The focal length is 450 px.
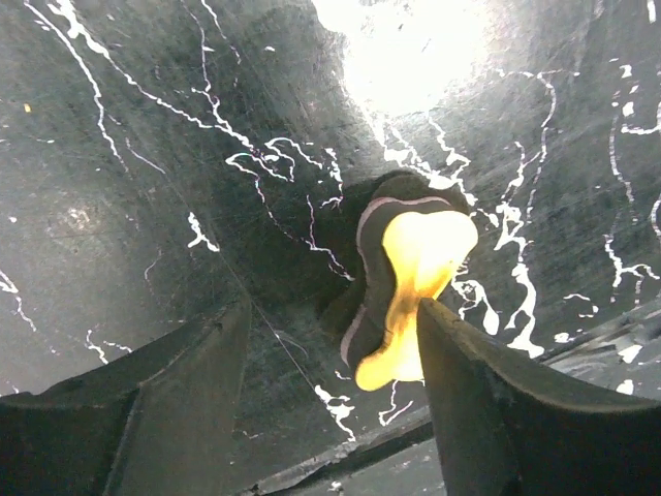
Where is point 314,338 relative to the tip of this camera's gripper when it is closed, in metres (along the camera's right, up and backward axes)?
(-0.007, -0.017, -0.031)

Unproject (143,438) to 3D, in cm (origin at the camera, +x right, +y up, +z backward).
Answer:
(-3.0, -3.1, -7.2)

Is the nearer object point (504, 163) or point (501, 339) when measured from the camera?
point (504, 163)

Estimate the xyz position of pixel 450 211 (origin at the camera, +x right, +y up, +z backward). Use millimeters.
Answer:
(37, 11, -137)

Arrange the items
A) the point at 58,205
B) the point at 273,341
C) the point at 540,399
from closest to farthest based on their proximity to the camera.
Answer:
the point at 540,399 < the point at 58,205 < the point at 273,341

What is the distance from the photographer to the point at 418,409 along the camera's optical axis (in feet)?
0.706

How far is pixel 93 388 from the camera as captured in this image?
0.233ft

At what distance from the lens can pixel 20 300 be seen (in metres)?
0.148

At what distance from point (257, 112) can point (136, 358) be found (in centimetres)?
7.6

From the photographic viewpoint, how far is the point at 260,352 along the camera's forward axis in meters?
0.178

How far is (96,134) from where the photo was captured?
127 millimetres

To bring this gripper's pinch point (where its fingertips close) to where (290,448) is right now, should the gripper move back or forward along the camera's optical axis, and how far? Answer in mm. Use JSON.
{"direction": "forward", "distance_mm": 63}

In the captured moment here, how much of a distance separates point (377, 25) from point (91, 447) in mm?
120

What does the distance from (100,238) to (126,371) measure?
7.5 cm

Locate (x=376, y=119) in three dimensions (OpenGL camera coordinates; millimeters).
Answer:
(14, 40, -139)

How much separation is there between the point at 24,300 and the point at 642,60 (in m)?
0.220

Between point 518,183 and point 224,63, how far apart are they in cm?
10.8

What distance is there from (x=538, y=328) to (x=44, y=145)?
202mm

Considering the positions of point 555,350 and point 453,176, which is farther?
point 555,350

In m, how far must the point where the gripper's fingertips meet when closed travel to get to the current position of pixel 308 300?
0.022

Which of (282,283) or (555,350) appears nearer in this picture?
(282,283)

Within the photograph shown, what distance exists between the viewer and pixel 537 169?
15.9 centimetres

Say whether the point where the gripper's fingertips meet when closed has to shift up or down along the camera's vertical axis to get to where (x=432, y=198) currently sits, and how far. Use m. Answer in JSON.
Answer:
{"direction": "up", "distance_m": 0.036}

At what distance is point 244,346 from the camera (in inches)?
5.74

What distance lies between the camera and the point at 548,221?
0.171 m

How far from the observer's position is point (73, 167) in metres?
0.130

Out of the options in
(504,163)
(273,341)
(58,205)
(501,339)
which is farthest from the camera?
(501,339)
